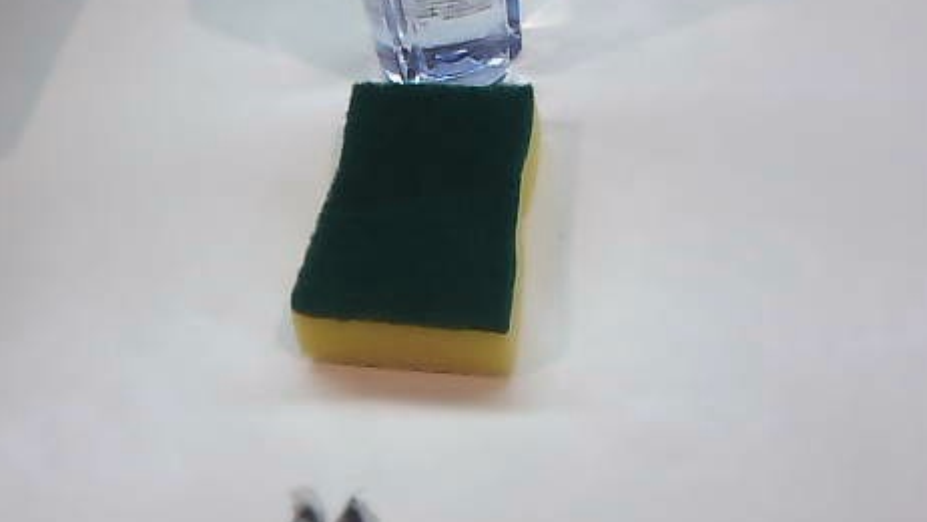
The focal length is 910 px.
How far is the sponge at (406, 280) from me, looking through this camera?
11.2 inches
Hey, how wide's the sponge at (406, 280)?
2.6 inches
